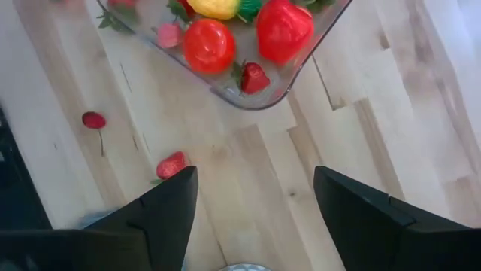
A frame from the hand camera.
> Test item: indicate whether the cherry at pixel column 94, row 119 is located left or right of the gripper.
Left
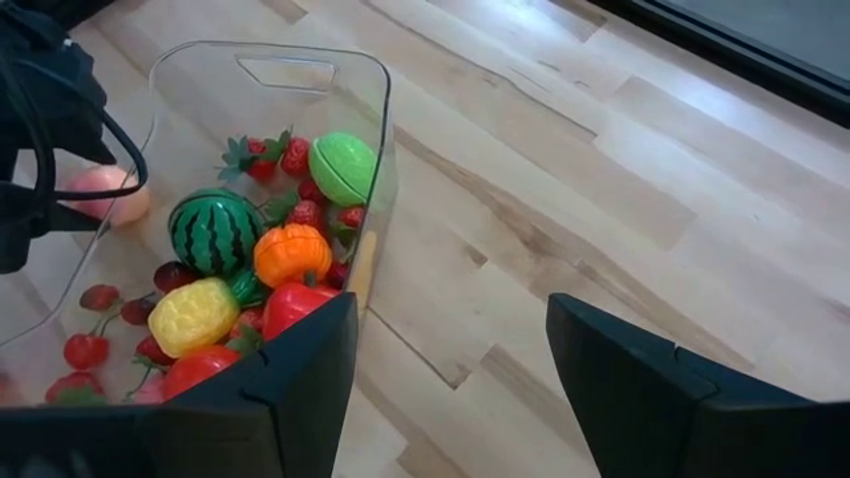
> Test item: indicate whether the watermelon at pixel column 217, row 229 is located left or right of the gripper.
Left
